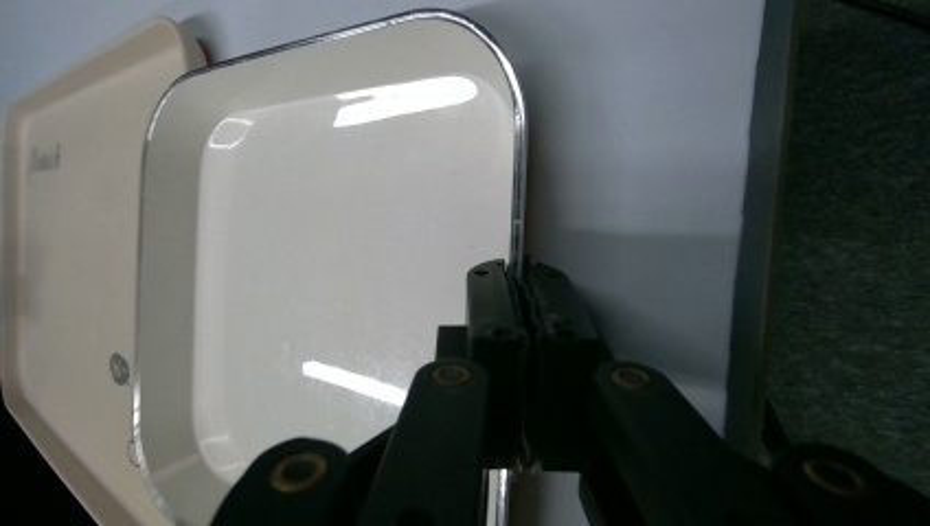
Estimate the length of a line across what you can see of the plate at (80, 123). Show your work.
Real size ≈ 27.7 cm
Edge pixels: (70, 489), (108, 48)
Size in pixels = sqrt((108 - 70)^2 + (489 - 48)^2) = 443 px
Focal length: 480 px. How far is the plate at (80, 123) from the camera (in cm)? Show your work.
Distance = focal length * real size / size in pixels = 480 * 27.7 / 443 = 30.0 cm
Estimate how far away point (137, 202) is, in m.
0.264
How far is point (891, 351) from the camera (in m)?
0.572
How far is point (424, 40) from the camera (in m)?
0.117
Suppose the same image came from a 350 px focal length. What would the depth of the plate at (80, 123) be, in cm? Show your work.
Distance = focal length * real size / size in pixels = 350 * 27.7 / 443 = 21.9 cm
